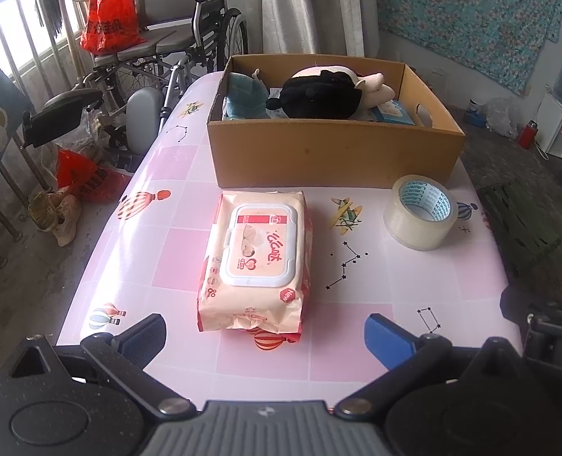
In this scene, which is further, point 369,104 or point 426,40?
point 426,40

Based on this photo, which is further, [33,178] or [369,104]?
[33,178]

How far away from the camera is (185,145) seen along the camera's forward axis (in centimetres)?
54.8

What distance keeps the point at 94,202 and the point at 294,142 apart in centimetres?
108.4

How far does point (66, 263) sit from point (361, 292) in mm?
1076

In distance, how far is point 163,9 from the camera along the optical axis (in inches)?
45.67

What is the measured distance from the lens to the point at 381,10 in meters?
1.277

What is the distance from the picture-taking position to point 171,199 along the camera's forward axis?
1.504 feet

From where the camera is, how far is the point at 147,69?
4.123ft

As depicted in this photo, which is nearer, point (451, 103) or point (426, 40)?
point (426, 40)

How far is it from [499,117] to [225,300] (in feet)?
6.612

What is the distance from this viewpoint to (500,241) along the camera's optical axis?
25.29 inches

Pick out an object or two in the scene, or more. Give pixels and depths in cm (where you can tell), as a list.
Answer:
- black-and-cream plush toy (325,92): 43.4 cm
- pink table (180,253): 39.4 cm
- teal cloth (246,96): 55.5 cm
- cardboard box (333,156): 42.3 cm
- wheelchair (164,59)
- small blue packet (392,111): 58.3 cm

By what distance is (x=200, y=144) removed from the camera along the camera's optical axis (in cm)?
54.6

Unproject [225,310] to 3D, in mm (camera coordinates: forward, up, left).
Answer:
(300, -83, 55)

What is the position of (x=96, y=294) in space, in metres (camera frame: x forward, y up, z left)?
(0.359, -0.088, 0.251)

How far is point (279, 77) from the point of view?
1.950 feet

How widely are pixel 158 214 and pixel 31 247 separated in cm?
104.4
